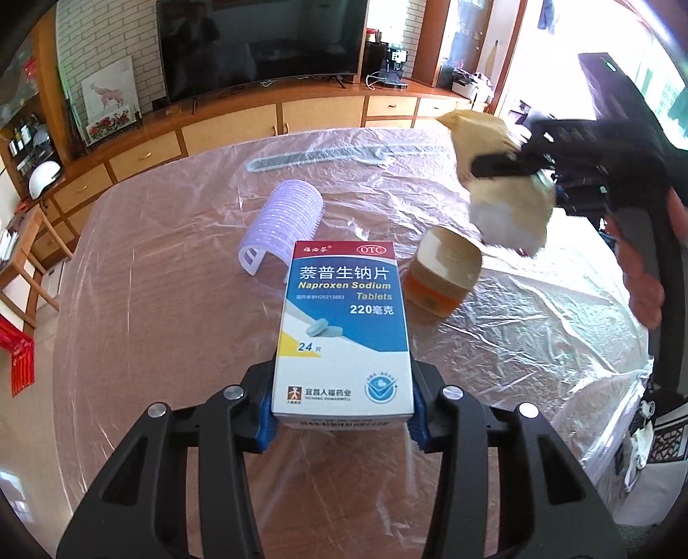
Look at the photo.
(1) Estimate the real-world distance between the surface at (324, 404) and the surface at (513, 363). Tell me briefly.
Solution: Roughly 0.152 m in a straight line.
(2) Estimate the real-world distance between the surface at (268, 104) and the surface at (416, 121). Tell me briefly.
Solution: Roughly 1.137 m in a straight line.
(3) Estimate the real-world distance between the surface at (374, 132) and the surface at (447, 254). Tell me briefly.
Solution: Roughly 0.252 m in a straight line.
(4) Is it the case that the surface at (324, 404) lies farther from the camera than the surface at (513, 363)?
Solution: no
